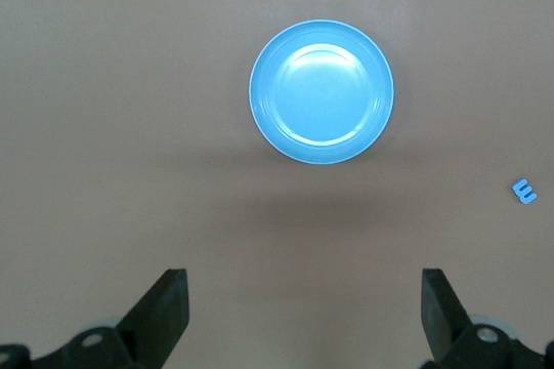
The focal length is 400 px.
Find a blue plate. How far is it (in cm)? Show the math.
Pixel: (322, 82)
Edge pixels: (321, 19), (321, 163)
Size in pixels = 163 - 19 = 144 px
Actual size ≈ 19.7 cm
Distance from the camera = focal length * actual size / size in pixels = 400 * 19.7 / 144 = 54.7 cm
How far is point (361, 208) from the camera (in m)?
0.592
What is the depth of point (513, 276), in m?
0.614
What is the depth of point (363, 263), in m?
0.604
